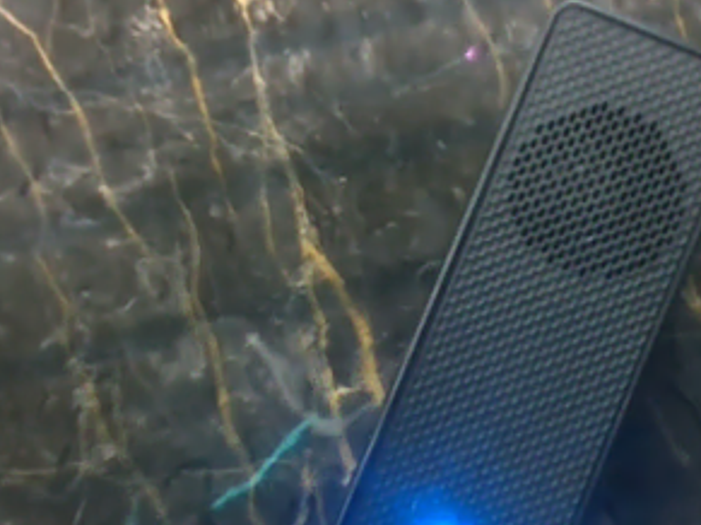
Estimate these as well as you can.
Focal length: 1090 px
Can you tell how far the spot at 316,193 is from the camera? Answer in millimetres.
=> 332
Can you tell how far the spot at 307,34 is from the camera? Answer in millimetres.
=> 335
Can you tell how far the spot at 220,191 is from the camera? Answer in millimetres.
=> 334
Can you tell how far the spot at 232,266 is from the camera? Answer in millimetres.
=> 332
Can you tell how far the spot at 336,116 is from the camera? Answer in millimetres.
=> 333
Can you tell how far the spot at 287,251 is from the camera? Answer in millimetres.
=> 331
